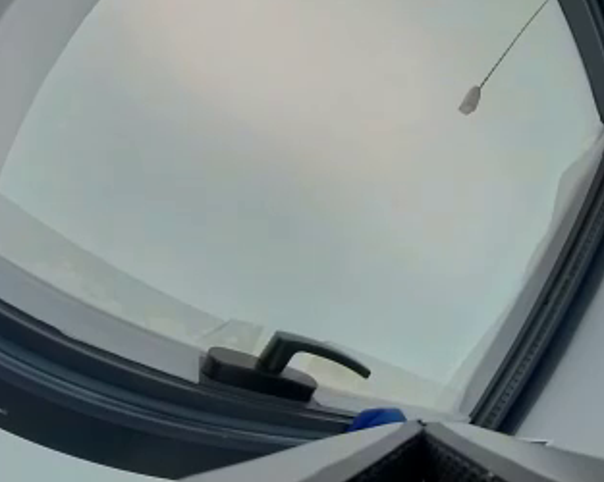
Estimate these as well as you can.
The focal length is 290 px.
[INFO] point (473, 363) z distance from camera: 406 mm.
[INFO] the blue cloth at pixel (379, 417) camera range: 258 mm.
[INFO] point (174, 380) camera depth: 233 mm.
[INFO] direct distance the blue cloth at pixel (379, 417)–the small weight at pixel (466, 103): 321 mm.
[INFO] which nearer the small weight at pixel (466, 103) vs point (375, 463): Point (375, 463).
